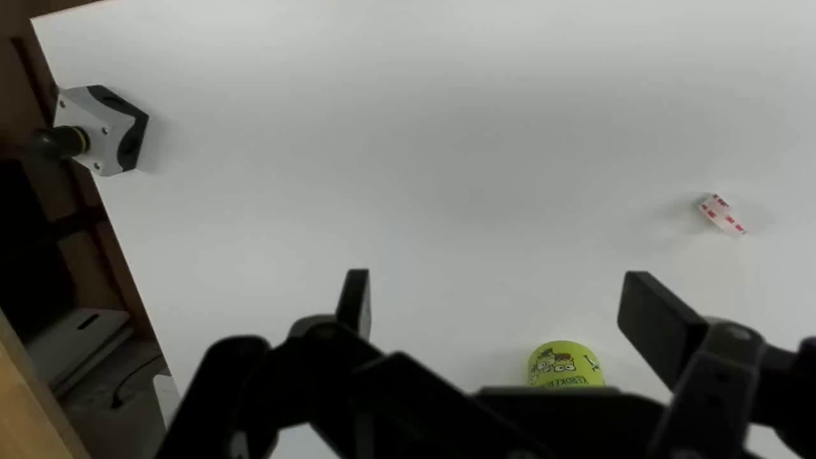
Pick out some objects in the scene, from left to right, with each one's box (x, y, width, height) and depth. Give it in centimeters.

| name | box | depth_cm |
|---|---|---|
| grey and black device | [29, 85, 120, 91] | 53.9 |
| yellow-green round container | [528, 340, 76, 48] | 50.7 |
| red and white wrapper | [699, 194, 48, 42] | 42.2 |

